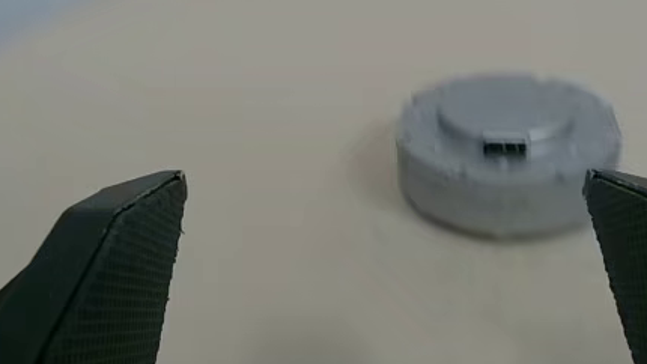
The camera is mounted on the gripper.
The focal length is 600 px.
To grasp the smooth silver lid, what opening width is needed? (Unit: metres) 0.074 meters.
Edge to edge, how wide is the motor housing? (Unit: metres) 0.074 meters.
